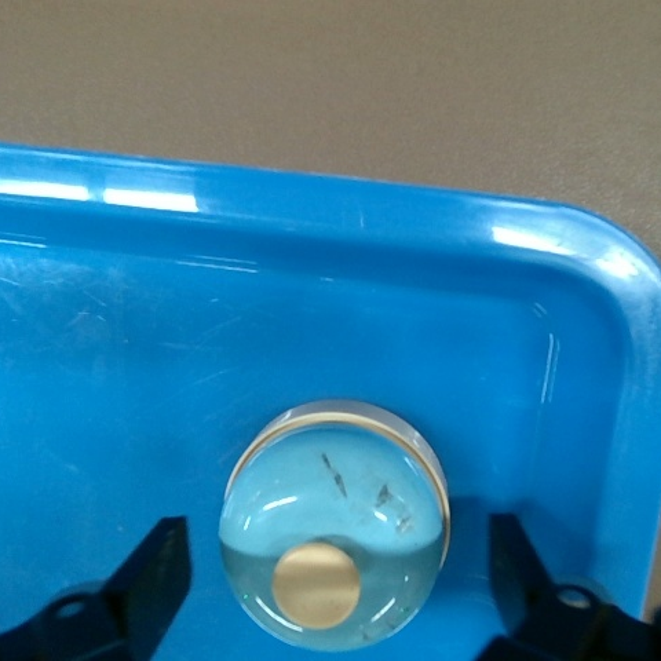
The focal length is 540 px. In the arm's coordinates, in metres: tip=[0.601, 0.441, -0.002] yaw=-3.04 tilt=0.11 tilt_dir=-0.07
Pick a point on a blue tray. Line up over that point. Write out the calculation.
Blue tray: at (132, 310)
Going straight down, the gripper lands at: (338, 526)
Error right in the image: about -0.059 m
Error up in the image: about 0.067 m
Image right, in the arm's axes = (cos(yaw), sin(yaw)) = (cos(-3.04), sin(-3.04)) = (-0.995, -0.101)
Image up, in the arm's axes = (-sin(yaw), cos(yaw)) = (0.101, -0.995)
Move = error right * image right + error up * image up = -0.059 * (-0.995, -0.101) + 0.067 * (0.101, -0.995) = (0.065, -0.061) m
Target = tip + move = (0.601, 0.441) + (0.065, -0.061) = (0.666, 0.380) m
Length of the move = sqrt(0.065^2 + (-0.061)^2) = 0.089 m
Lined up before moving (within 0.02 m)? 0.089 >= 0.02, so no
